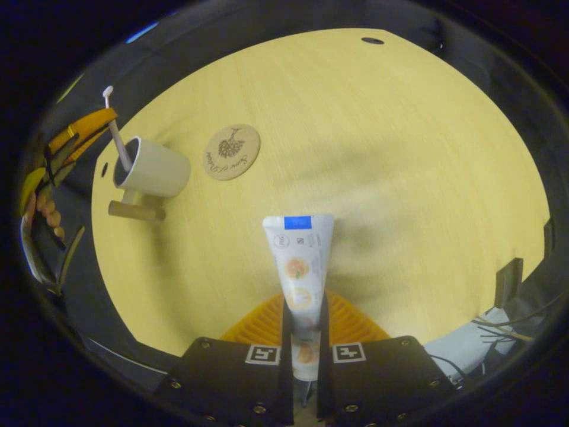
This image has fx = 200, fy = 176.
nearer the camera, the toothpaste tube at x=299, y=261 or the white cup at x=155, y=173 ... The toothpaste tube
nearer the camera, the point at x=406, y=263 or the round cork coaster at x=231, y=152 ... The point at x=406, y=263
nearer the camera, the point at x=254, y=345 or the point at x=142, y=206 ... The point at x=254, y=345
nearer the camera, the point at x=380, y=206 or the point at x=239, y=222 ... The point at x=380, y=206
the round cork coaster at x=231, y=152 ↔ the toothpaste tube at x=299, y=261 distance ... 19.2cm
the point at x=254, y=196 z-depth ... 21.6cm
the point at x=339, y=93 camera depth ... 20.7cm
